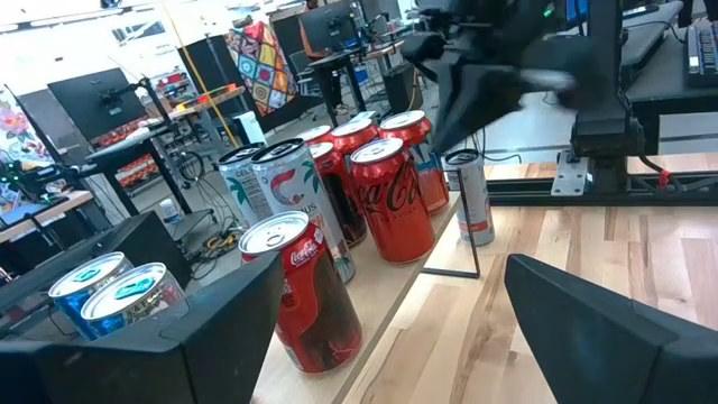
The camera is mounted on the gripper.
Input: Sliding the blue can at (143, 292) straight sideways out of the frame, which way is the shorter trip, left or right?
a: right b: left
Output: b
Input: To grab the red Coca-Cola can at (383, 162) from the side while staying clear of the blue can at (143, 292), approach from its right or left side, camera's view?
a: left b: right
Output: b
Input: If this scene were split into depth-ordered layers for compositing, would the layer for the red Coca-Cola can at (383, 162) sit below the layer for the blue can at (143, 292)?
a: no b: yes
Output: b
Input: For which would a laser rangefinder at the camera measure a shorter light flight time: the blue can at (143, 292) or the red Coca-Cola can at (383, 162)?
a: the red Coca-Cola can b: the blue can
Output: b
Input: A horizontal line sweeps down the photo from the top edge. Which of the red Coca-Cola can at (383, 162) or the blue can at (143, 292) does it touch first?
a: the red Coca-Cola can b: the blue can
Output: a
